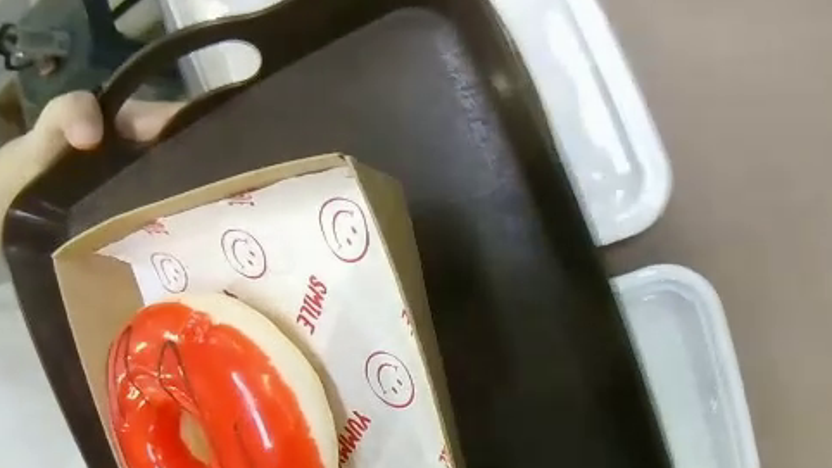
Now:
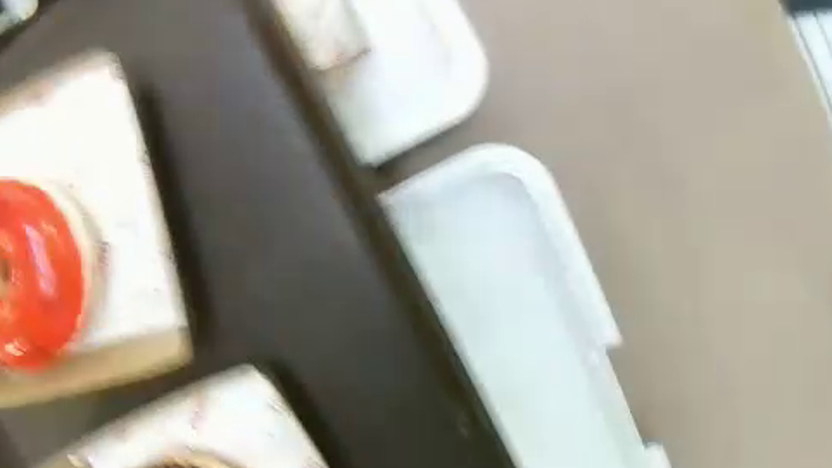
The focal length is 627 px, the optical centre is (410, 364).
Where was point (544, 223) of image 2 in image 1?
[708, 348]
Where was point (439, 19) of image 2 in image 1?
[632, 127]
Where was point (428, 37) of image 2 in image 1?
[618, 141]
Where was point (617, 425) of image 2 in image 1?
out of view
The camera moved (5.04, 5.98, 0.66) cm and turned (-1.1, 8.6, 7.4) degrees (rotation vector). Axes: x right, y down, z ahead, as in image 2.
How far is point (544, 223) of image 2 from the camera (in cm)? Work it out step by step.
Match in image 1: (708, 348)
Lens distortion: too large to triangulate
Depth by eye ≈ 44.4 cm
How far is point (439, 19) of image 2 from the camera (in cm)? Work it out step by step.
Match in image 1: (632, 127)
Lens distortion: too large to triangulate
Depth by eye ≈ 40.2 cm
